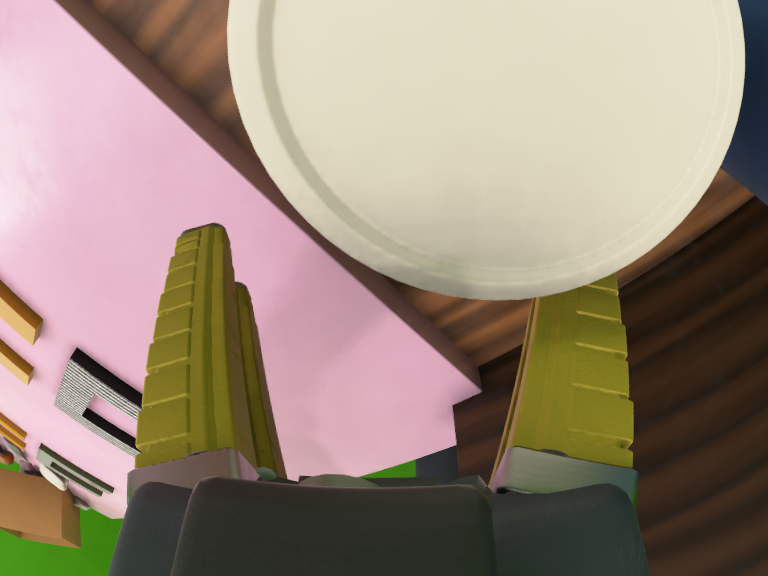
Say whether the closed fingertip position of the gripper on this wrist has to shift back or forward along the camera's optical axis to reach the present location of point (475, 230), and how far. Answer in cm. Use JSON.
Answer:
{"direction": "back", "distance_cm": 8.3}

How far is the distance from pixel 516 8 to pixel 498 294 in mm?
51

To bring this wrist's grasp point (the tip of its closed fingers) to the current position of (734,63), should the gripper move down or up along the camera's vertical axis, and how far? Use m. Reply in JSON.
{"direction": "up", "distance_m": 0.026}

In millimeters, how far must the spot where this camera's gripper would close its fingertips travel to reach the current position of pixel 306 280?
158

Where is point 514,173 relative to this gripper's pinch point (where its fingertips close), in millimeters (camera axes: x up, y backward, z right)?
(5, 90, 20)

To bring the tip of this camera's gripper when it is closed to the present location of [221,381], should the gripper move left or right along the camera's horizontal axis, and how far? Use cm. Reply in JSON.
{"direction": "left", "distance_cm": 3.7}

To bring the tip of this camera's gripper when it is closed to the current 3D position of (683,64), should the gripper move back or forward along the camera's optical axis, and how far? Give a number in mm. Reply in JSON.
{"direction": "back", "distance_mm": 106}

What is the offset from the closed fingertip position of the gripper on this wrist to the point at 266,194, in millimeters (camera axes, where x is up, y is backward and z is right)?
(52, -102, -84)

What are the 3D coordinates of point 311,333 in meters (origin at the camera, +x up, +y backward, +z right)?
(-0.041, -0.329, -0.065)

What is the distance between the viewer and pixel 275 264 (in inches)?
11.10

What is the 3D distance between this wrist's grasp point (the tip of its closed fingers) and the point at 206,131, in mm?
176

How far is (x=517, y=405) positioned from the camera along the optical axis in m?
0.074

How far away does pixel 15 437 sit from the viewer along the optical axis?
2.298ft

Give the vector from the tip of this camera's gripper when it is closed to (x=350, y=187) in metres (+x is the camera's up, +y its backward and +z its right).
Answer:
(0.003, 0.087, -0.007)

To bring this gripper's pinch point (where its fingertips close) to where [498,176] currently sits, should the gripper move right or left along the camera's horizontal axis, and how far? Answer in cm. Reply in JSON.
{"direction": "right", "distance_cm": 1.7}

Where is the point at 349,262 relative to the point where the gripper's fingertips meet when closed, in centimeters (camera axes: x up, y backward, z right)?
(0.7, -14.8, -2.9)

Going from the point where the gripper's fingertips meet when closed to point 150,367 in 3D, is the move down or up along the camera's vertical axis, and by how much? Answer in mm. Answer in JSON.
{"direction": "down", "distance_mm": 33}

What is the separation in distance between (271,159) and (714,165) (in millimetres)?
81

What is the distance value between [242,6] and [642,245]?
80 millimetres

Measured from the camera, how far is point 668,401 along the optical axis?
23.2 cm
